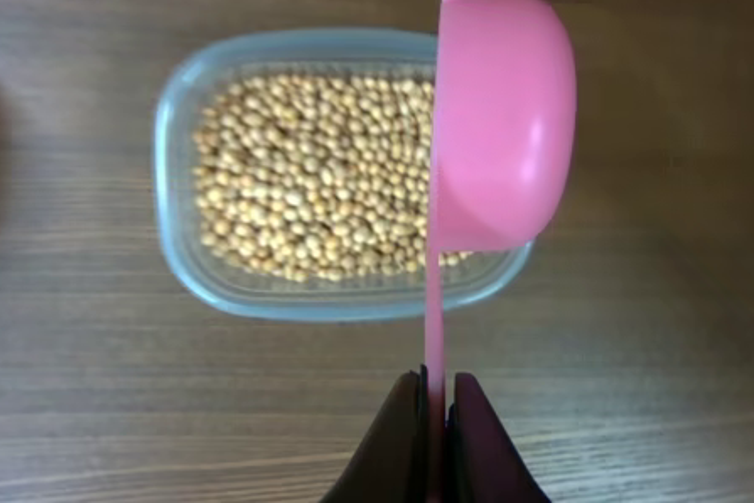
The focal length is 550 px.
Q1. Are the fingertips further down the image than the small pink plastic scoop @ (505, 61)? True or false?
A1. True.

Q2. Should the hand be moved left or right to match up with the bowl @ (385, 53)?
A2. Left, I think.

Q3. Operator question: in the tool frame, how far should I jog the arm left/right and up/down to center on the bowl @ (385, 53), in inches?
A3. The alignment correction needed for the bowl @ (385, 53) in gripper coordinates is 0.9 in left and 1.2 in up.

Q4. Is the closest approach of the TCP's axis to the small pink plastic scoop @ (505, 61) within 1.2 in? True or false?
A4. False

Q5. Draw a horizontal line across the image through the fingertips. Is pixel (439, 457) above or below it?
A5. In the image, pixel (439, 457) is below the fingertips.

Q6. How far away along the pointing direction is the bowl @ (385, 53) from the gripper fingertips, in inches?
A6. 6.3 in or so.

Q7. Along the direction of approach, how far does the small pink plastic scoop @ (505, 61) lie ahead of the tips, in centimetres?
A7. Approximately 4.5 cm.

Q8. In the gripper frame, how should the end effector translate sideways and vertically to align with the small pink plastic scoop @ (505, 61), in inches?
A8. Move the gripper 0.6 in right and 1.9 in up.

